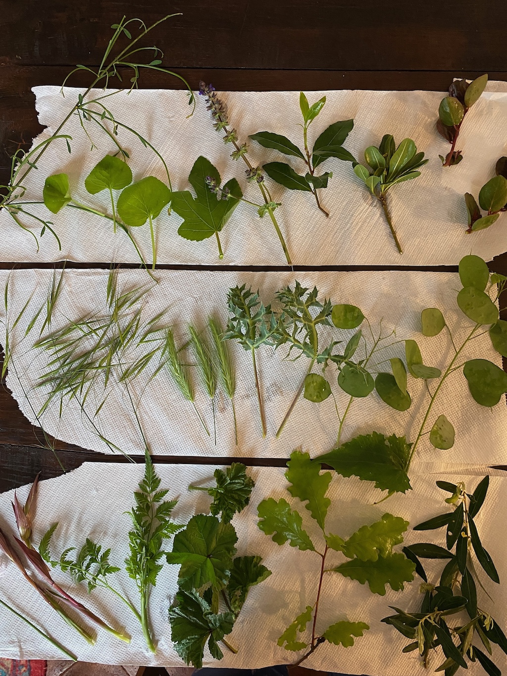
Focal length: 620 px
In camera coordinates, the plant cutting at column 355, row 548 has a depth of eight hundred twenty-eight millimetres.
The distance from the plant cutting at column 355, row 548 to the fleshy round leaf at column 142, row 201 is five hundred fifty-four millimetres.
The camera sees the fleshy round leaf at column 142, row 201 at a depth of eight hundred sixty millimetres.
Straight-line distance, pixel column 173, row 78 to pixel column 144, row 146: one hundred nine millimetres.
Pixel column 100, row 551 sits eight hundred sixty-seven millimetres from the camera.
